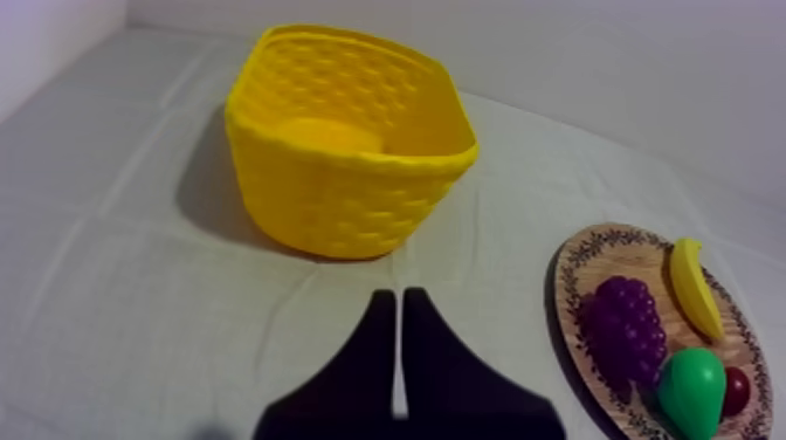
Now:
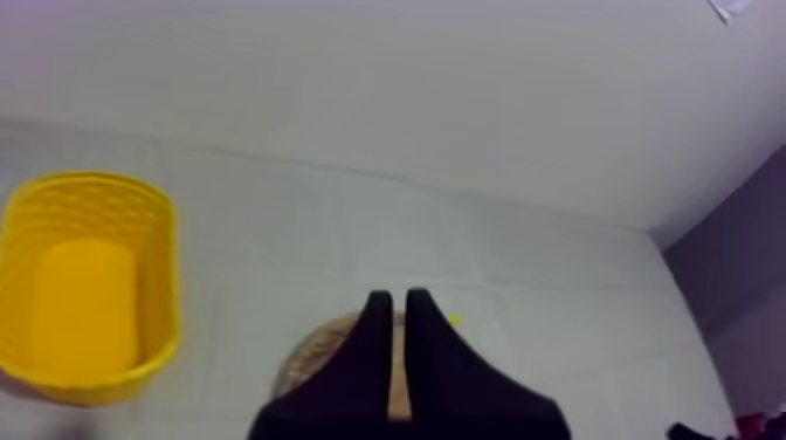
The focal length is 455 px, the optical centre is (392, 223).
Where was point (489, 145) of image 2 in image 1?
[694, 105]
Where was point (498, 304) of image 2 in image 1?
[724, 253]
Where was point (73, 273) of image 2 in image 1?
[310, 143]
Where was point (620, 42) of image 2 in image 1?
out of view
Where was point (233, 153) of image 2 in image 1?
[463, 96]
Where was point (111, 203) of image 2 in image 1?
[367, 74]
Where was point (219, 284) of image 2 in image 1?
[470, 183]
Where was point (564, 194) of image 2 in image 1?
[757, 171]
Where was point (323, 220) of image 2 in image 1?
[558, 156]
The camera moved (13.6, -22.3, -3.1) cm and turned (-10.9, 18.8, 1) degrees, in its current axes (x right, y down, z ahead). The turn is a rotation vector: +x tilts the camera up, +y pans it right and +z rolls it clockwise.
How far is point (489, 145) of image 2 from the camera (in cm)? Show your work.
In image 1: (694, 105)
Lens distortion: too large to triangulate
Estimated depth: about 79.2 cm
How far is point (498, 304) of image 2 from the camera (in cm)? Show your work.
In image 1: (724, 253)
Lens distortion: too large to triangulate
Estimated depth: about 75.4 cm
